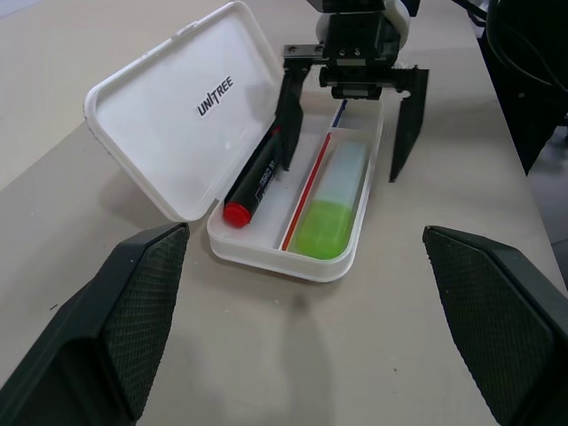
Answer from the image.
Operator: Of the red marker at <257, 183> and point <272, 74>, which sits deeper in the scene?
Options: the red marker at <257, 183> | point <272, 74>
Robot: point <272, 74>
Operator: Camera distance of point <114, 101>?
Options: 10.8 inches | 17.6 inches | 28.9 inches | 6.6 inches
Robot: 6.6 inches
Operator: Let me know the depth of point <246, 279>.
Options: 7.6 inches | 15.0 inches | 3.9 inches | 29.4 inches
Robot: 7.6 inches
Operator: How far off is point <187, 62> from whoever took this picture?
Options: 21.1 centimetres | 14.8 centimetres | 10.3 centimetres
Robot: 21.1 centimetres
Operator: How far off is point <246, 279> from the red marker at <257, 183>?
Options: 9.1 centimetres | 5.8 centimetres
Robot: 5.8 centimetres
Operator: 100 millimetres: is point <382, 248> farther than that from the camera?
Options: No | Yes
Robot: Yes
